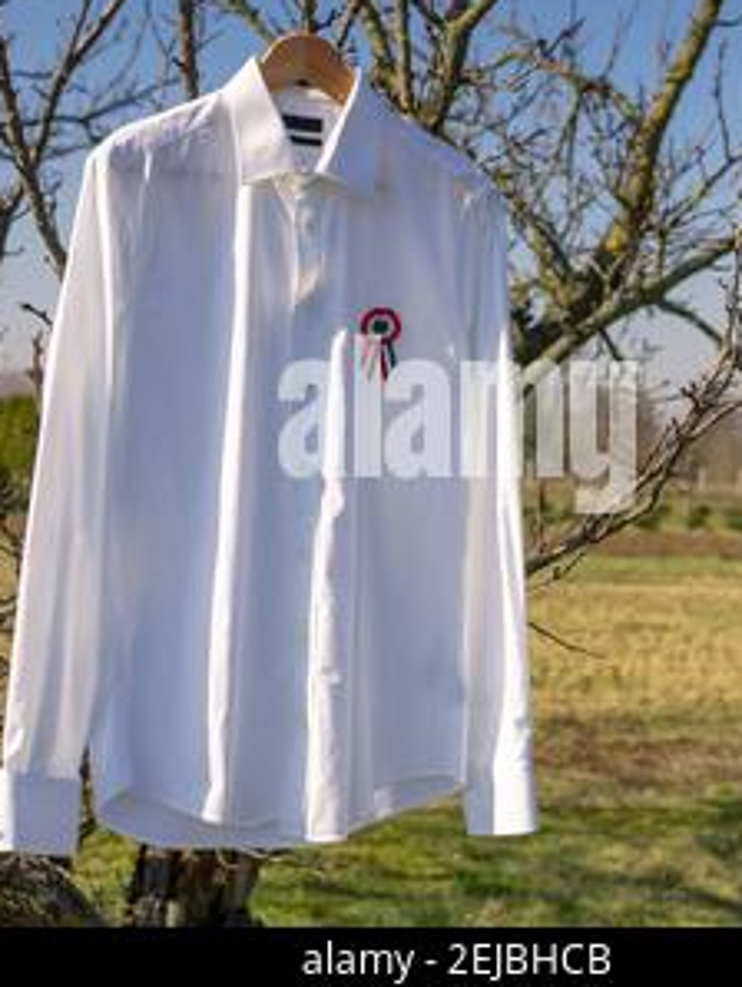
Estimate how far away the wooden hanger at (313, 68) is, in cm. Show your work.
Opposite edges: (259, 58), (356, 76)
Real span ≈ 12.8 cm
Span in the image = √((356 - 259)² + (76 - 58)²) = 99 px
Focal length ≈ 1470 px
Distance = focal length × real span / span in the image = 1470 × 12.8 / 99 = 190.1 cm
